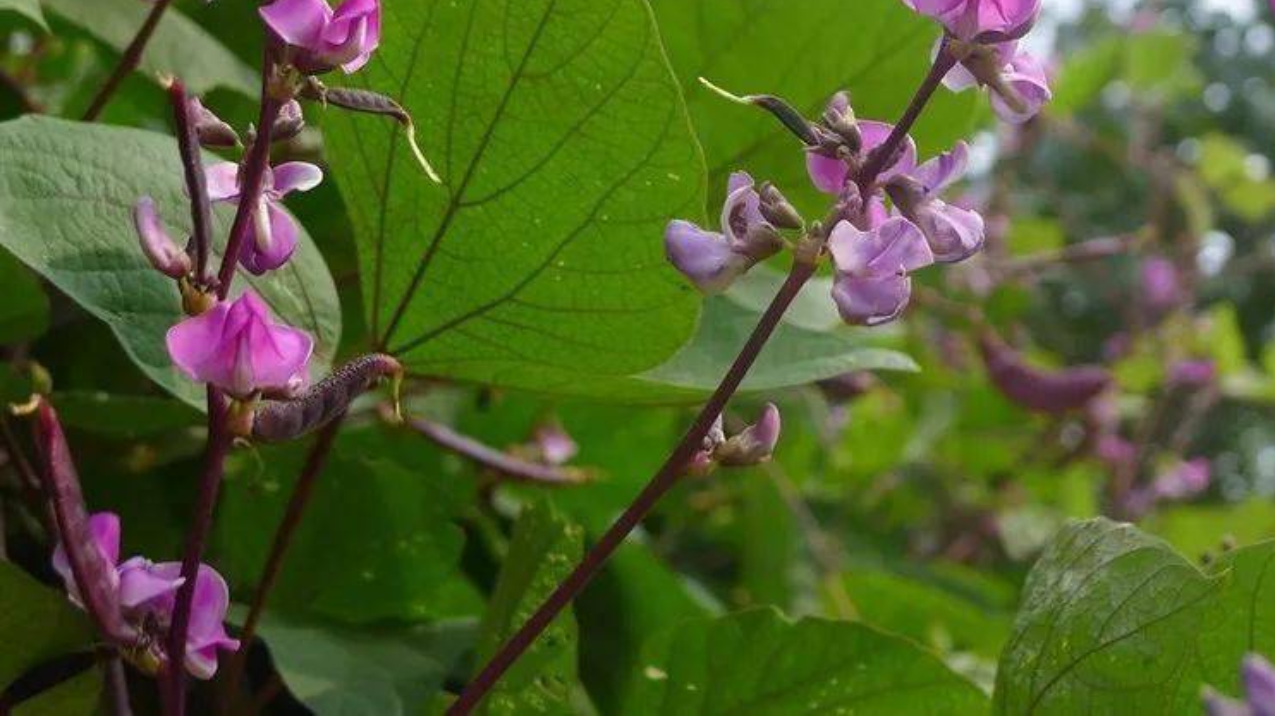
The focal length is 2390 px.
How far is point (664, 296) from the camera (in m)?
0.471
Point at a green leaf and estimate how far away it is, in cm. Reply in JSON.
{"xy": [524, 163], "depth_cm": 46.7}
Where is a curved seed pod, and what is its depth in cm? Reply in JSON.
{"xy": [79, 531], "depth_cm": 43.1}
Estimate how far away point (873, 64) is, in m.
0.588
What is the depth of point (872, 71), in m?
0.588
